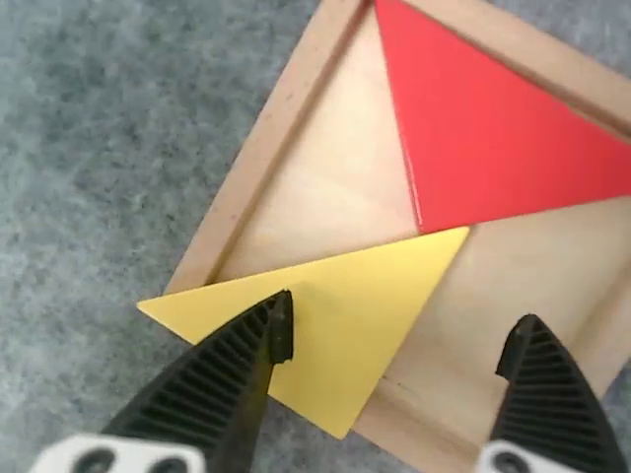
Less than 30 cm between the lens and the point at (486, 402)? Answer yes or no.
Yes.
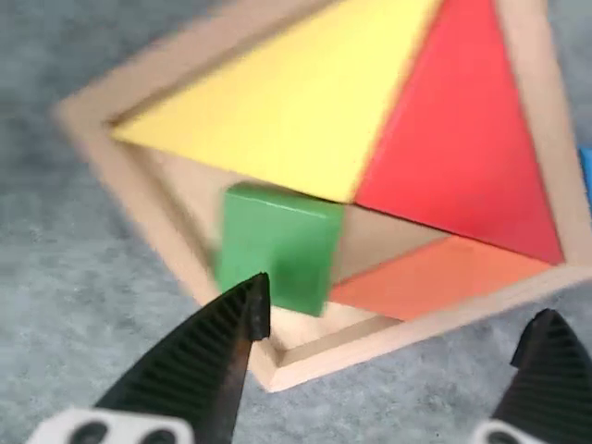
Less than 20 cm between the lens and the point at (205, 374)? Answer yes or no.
Yes.
